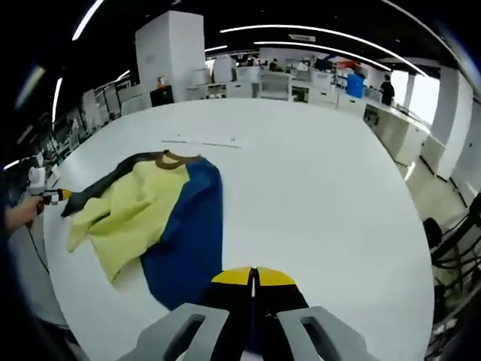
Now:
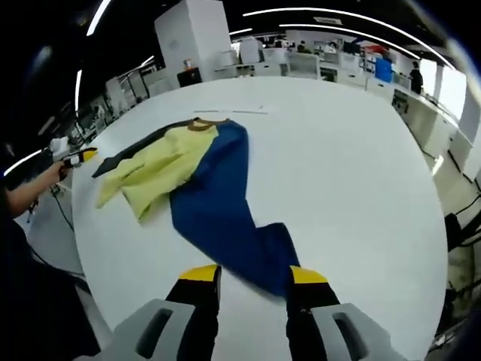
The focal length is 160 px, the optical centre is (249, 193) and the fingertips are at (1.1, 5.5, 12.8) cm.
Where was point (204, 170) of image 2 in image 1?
[174, 228]
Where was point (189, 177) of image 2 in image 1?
[158, 239]
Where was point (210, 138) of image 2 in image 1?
[179, 181]
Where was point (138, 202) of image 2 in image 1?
[108, 263]
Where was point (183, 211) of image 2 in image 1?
[158, 277]
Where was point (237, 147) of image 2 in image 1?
[210, 193]
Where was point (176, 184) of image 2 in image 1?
[146, 246]
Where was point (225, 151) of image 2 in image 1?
[197, 199]
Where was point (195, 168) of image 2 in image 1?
[164, 227]
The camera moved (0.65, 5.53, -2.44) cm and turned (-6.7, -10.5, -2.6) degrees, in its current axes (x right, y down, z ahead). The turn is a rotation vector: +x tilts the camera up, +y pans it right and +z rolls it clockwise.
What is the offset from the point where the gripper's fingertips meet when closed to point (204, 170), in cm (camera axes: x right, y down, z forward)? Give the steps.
Match in image 1: (174, 228)
Lens distortion: too large to triangulate
Estimated depth ≈ 24.1 cm
Right of the camera ≈ -7.1 cm
Down from the camera ≈ -3.7 cm
Offset = (right, down, depth) - fingertips = (-7.1, -3.7, 24.1) - (1.1, 5.5, 12.8) = (-8.2, -9.2, 11.3) cm
If I closed now, would that point be between the fingertips? no
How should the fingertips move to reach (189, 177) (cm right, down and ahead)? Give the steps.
Match in image 1: (158, 239)
Lens distortion: too large to triangulate
Estimated depth ≈ 23.2 cm
Right of the camera ≈ -9.3 cm
Down from the camera ≈ -2.4 cm
Offset = (right, down, depth) - fingertips = (-9.3, -2.4, 23.2) - (1.1, 5.5, 12.8) = (-10.4, -7.9, 10.4) cm
If I closed now, would that point be between the fingertips? no
